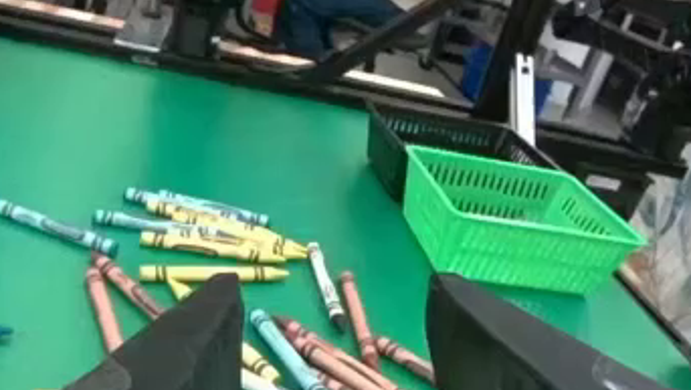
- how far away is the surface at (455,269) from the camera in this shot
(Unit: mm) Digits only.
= 504
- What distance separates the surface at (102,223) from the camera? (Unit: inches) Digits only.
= 17.3
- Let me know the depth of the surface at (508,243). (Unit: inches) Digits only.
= 19.3
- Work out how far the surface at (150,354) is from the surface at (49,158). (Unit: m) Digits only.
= 0.483
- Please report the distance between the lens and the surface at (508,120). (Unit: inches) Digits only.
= 31.7
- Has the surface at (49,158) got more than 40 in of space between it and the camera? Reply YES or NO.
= NO
